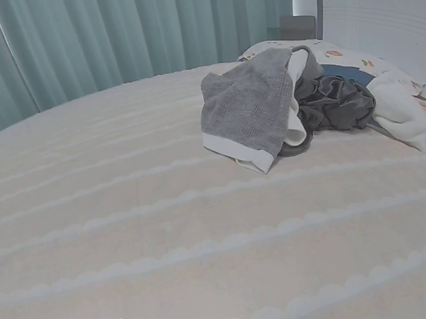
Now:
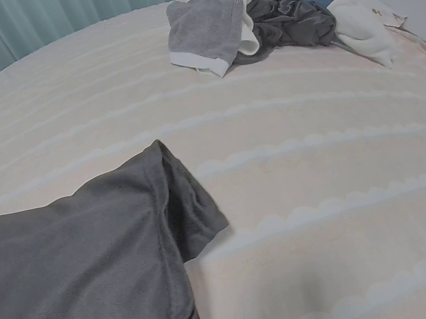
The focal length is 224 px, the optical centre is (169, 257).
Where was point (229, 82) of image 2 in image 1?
[275, 181]
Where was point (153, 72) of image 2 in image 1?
[184, 157]
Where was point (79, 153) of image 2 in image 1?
[95, 262]
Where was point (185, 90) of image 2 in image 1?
[226, 188]
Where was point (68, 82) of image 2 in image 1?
[88, 152]
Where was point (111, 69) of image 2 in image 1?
[135, 145]
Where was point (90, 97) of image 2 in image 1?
[112, 180]
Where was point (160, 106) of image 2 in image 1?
[198, 210]
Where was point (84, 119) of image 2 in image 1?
[103, 211]
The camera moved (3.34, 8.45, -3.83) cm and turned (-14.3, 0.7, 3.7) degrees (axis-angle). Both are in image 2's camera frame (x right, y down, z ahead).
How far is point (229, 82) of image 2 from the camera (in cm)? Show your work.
In image 1: (275, 181)
Lens distortion: too large to triangulate
Estimated depth ≈ 25.0 cm
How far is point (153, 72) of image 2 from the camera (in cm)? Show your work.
In image 1: (184, 157)
Lens distortion: too large to triangulate
Estimated depth ≈ 30.1 cm
